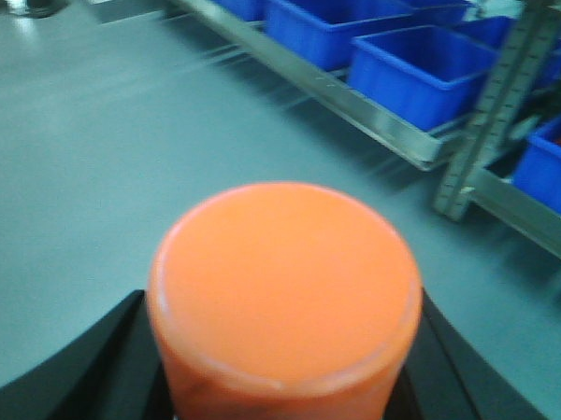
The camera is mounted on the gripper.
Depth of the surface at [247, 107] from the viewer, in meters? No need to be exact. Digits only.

2.0

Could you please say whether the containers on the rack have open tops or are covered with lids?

Open tops

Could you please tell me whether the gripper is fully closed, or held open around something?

The gripper appears to be held open around an object between its dark fingers.

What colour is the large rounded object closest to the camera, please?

Orange

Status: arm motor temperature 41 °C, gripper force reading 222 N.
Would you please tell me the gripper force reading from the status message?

The gripper force reading is 222 N.

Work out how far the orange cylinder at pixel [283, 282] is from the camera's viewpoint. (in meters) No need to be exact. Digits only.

0.1

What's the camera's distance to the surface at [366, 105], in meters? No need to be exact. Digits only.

1.5

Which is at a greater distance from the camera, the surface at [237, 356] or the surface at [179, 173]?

surface at [179, 173]

